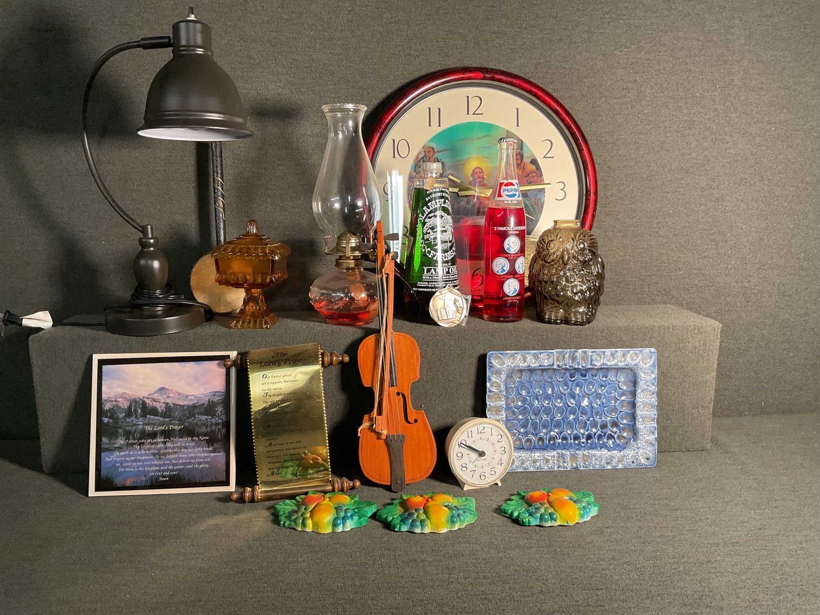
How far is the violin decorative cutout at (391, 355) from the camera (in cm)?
100.8
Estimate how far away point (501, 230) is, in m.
1.060
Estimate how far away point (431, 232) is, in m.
1.072
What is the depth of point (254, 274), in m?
1.020
